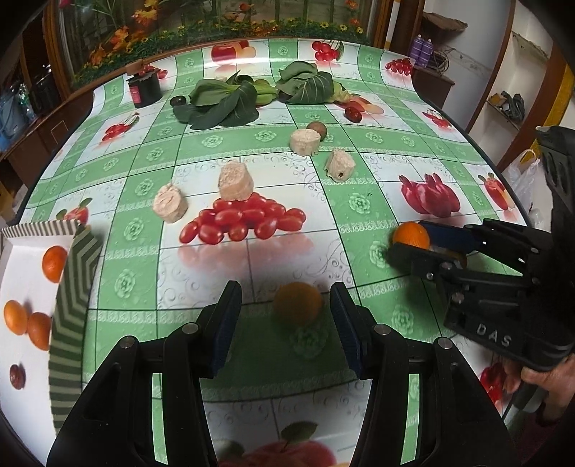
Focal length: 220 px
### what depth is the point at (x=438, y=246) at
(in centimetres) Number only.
14.9

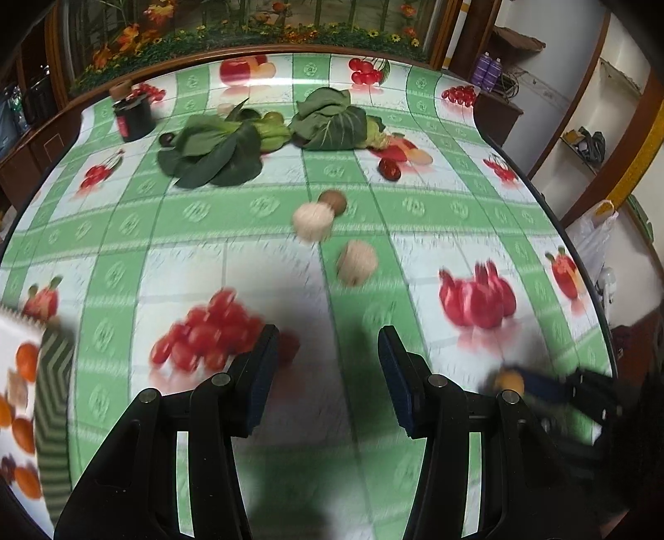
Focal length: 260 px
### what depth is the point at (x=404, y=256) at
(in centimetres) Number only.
19.4

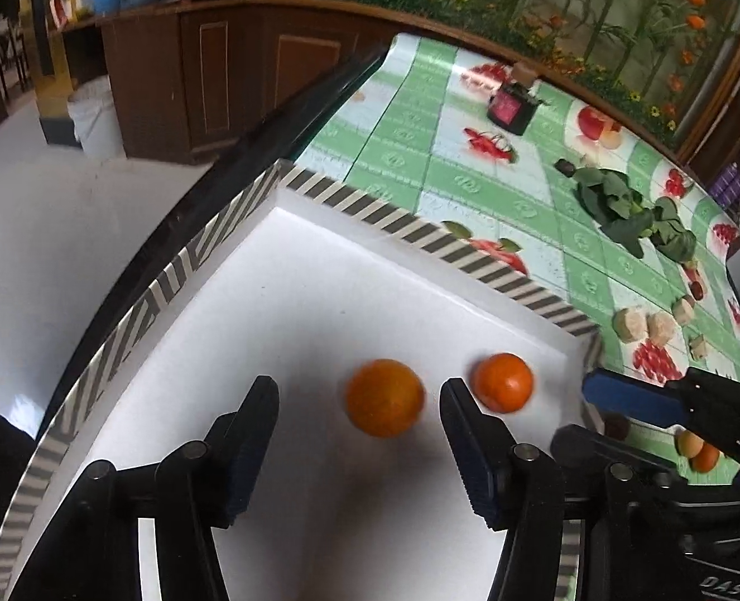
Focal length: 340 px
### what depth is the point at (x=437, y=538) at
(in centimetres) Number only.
13.1

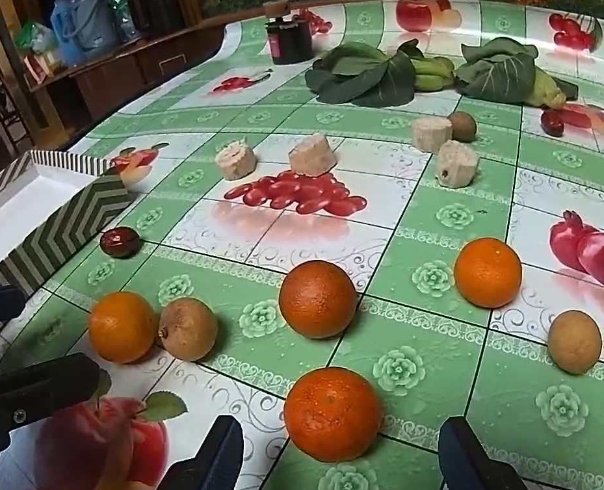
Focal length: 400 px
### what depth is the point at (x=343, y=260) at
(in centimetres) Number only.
20.1

